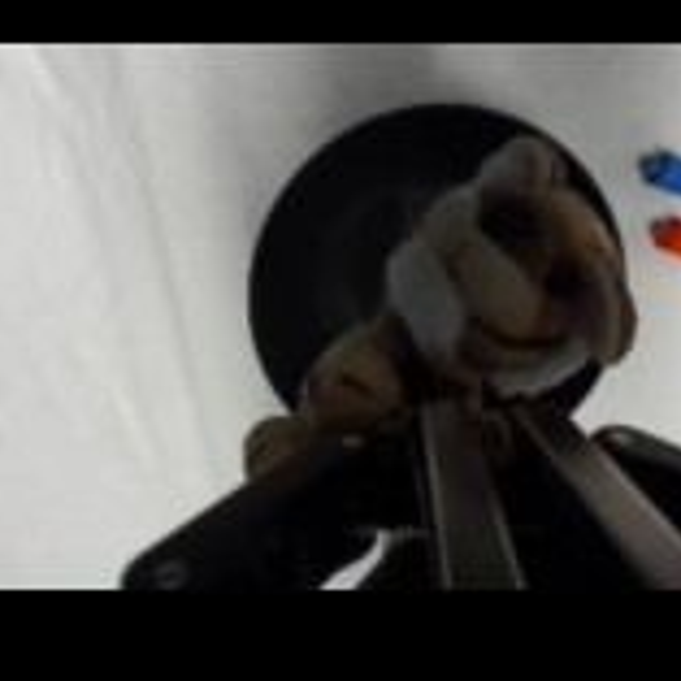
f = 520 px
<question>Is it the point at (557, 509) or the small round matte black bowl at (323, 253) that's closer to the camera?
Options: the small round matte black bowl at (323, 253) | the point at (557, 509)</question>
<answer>the point at (557, 509)</answer>
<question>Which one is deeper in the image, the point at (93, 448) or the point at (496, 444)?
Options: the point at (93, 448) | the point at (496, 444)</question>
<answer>the point at (93, 448)</answer>
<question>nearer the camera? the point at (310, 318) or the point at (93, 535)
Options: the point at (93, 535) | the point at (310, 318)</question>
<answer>the point at (310, 318)</answer>
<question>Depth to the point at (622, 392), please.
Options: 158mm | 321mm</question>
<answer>321mm</answer>
